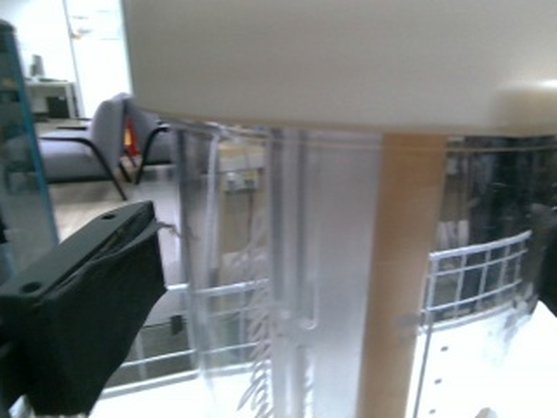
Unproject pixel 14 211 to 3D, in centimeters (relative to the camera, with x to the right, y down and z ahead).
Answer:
(-88.7, 0.9, 134.3)

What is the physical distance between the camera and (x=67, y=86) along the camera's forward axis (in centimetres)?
414.1

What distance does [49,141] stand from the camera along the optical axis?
2.93 meters

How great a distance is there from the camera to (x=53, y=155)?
9.583 feet

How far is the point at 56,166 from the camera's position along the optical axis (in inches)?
116.09

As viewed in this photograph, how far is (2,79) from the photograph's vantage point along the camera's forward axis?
1369mm

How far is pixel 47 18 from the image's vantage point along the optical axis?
4.21m

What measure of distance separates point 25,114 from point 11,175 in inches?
12.77

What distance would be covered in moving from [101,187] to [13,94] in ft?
7.03

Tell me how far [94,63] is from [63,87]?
1.367 ft

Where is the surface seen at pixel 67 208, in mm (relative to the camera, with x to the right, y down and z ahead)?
(-1593, -6, 2985)

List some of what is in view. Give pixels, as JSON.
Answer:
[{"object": "clear plastic container", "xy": [305, 288]}]

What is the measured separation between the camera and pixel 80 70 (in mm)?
4182

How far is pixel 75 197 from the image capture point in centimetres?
320.6

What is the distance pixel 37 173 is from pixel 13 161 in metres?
0.23
